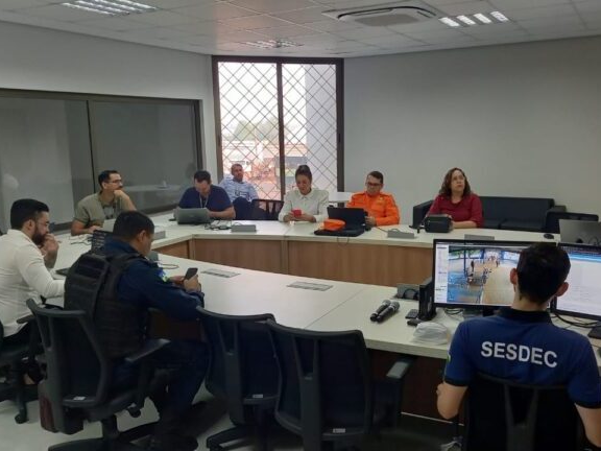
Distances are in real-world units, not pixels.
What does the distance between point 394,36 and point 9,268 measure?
15.2 ft

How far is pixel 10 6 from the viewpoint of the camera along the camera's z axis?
4.40 metres

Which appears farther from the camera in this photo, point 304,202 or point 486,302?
point 304,202

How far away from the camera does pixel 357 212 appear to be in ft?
15.0

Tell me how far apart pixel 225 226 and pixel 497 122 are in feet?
13.5

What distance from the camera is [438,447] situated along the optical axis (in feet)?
8.63

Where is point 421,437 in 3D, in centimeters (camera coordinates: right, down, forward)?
(60, 106, 272)

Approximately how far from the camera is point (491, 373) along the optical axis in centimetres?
164

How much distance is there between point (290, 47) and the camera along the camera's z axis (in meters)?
6.65

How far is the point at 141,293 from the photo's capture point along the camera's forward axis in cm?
249

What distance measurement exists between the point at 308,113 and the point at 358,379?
20.5 ft

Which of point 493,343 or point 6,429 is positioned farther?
point 6,429

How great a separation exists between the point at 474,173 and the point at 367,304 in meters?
5.16

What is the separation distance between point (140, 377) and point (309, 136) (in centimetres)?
592

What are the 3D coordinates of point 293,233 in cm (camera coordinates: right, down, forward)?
(-6, 7, 465)

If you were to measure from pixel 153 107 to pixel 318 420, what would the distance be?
5.71 metres

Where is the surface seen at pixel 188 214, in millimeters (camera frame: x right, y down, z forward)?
(-1053, -103, 5197)

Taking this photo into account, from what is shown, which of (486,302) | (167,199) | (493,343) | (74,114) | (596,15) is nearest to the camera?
(493,343)

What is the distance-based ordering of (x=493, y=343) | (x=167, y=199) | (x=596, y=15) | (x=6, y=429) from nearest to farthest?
(x=493, y=343), (x=6, y=429), (x=596, y=15), (x=167, y=199)

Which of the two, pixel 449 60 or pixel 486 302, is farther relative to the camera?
pixel 449 60

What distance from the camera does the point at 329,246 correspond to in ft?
14.8

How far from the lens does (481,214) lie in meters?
4.71

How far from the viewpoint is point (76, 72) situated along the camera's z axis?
18.9ft
